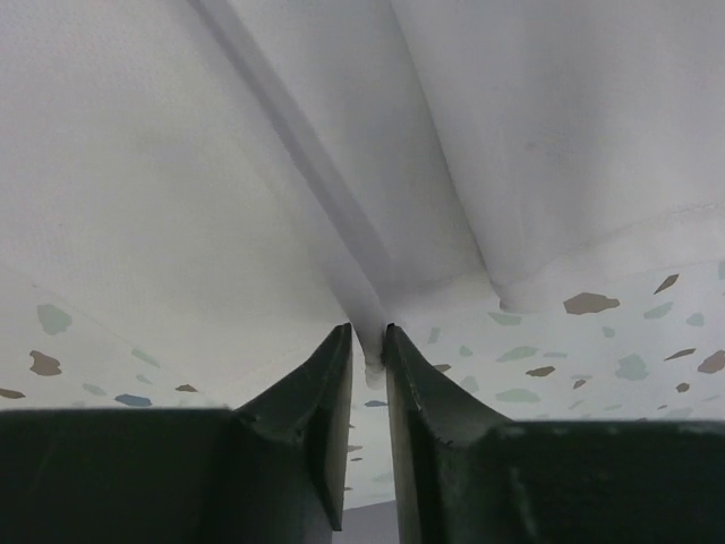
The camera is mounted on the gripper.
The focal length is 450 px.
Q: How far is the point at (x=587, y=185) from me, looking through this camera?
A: About 12.3 cm.
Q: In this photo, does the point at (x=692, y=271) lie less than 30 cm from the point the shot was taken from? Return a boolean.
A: True
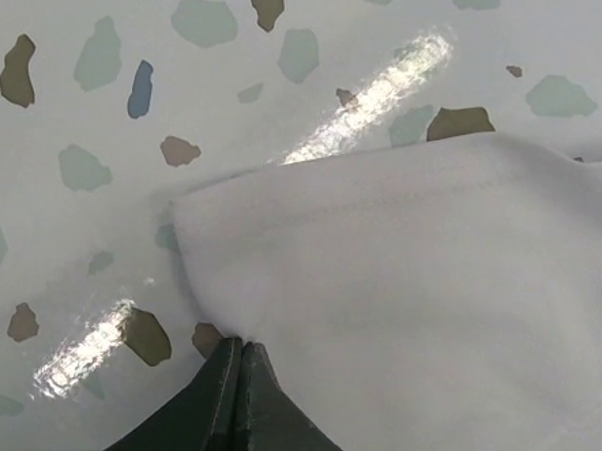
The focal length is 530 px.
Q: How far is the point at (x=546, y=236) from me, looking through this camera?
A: About 16.7 cm.
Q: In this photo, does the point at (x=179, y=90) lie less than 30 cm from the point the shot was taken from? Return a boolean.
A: True
